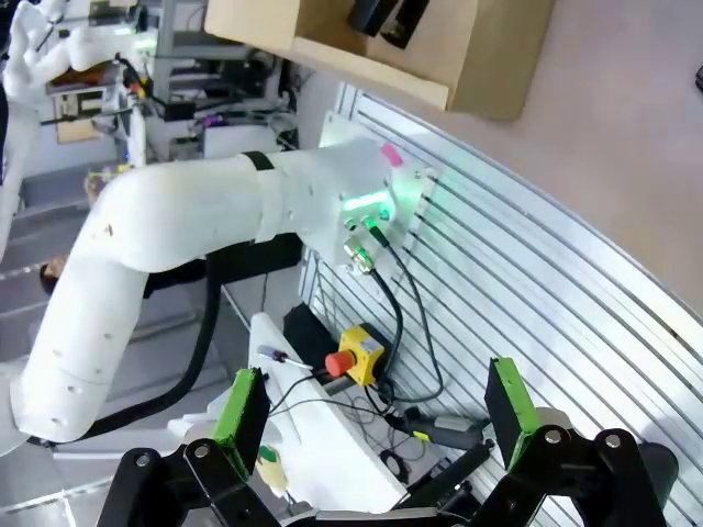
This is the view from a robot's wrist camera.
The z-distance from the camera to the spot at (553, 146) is 0.236 meters.
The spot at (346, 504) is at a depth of 0.696 meters.
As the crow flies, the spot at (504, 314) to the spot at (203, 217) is 0.363 meters.
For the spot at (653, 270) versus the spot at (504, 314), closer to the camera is the spot at (653, 270).
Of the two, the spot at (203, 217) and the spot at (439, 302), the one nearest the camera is the spot at (203, 217).
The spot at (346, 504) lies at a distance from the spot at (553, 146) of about 0.723 meters.
